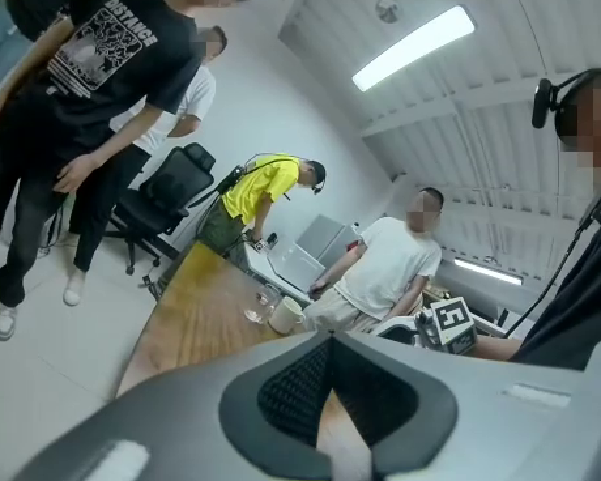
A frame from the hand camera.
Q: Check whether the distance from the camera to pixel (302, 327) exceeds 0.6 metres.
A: yes
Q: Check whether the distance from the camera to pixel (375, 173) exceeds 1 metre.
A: yes
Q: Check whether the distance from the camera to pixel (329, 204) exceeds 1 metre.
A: yes
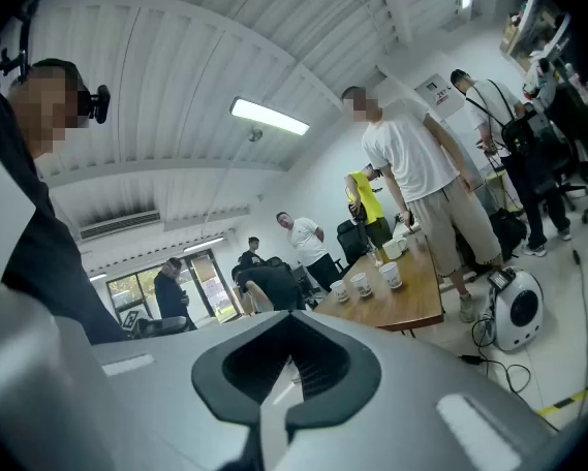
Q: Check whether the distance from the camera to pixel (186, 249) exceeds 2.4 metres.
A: yes
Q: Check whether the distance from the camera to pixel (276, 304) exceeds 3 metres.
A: no
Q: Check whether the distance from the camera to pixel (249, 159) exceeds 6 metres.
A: no
